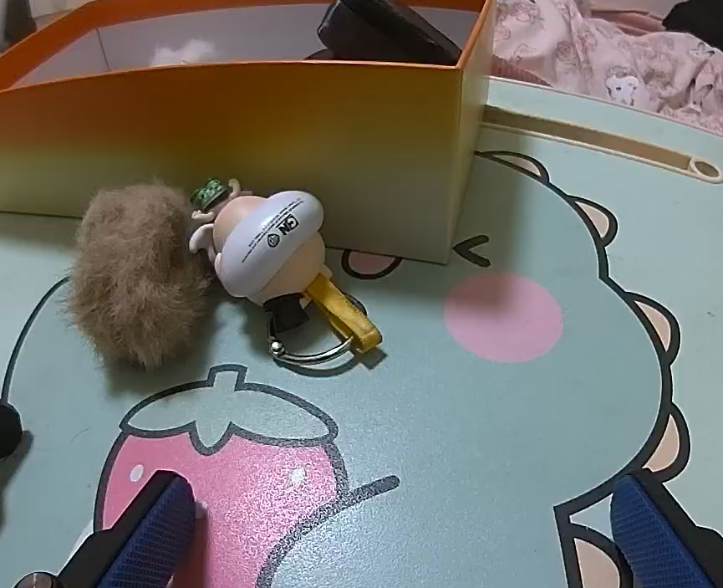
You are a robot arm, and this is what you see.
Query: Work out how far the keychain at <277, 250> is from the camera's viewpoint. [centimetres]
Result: 13.2 cm, roughly.
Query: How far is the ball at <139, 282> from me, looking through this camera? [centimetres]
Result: Maybe 12.6 cm.
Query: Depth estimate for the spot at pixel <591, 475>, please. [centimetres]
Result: It's 11.3 cm away.
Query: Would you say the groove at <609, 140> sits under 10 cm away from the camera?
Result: Nope
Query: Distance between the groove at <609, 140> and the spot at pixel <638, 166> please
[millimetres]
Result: Somewhere around 22 mm.
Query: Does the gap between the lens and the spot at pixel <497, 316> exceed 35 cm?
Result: Nope
